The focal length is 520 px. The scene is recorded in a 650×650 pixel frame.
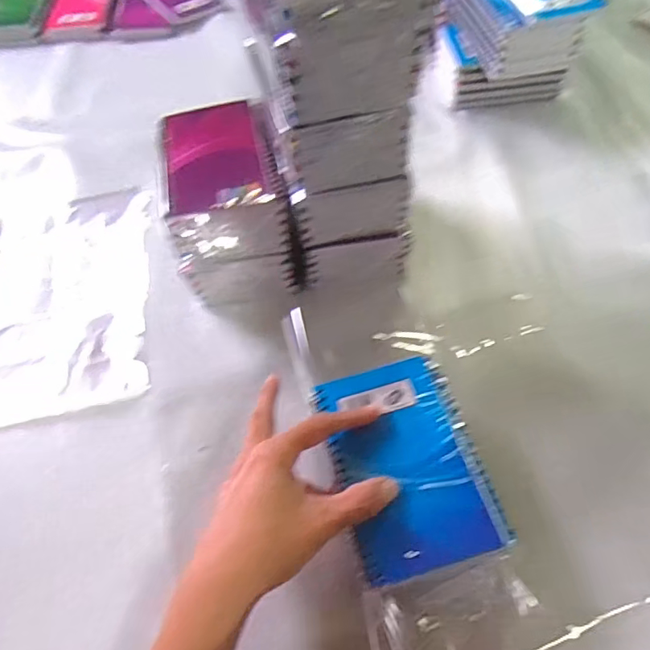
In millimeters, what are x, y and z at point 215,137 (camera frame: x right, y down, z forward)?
(-90, -154, 425)

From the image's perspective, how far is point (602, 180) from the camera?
1.748 ft

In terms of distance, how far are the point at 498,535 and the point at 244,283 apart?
0.270 m

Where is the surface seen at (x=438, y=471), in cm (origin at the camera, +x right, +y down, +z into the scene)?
(7.1, 9.2, 32.4)

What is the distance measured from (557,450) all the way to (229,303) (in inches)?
11.31

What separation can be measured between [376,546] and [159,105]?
1.979 ft

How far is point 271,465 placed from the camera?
0.289 m

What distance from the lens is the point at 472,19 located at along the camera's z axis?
560mm

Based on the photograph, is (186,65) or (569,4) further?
(186,65)

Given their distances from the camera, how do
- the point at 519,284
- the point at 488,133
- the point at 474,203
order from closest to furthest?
the point at 519,284
the point at 474,203
the point at 488,133

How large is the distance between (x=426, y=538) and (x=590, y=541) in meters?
0.127

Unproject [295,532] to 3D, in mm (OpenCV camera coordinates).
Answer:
(-16, 111, 277)

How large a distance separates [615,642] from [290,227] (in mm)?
355

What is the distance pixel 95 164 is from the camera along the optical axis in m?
0.618

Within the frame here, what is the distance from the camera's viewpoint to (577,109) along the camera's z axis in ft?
1.935

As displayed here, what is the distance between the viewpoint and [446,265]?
0.480 metres

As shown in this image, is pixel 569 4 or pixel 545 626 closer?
pixel 545 626

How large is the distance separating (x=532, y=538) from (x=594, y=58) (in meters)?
0.565

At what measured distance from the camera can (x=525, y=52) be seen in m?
0.525

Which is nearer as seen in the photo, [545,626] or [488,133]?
[545,626]

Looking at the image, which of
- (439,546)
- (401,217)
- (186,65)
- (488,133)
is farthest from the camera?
(186,65)

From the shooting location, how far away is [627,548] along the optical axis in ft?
1.123

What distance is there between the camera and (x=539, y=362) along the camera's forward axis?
0.420m
